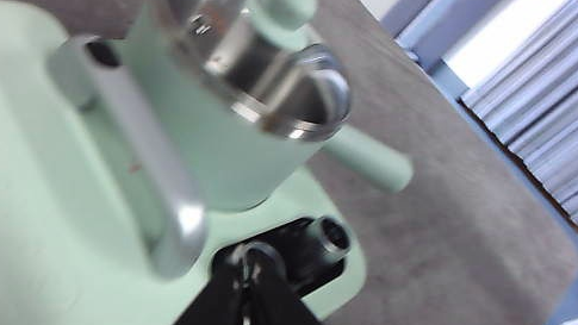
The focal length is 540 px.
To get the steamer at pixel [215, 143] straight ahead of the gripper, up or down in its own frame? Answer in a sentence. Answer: You'd move down.
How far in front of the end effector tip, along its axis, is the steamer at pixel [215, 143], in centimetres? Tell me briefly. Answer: Approximately 19.9cm.
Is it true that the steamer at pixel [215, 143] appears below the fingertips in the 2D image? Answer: No.
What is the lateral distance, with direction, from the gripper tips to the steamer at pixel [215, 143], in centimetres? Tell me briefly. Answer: From here, 2.0cm to the left.
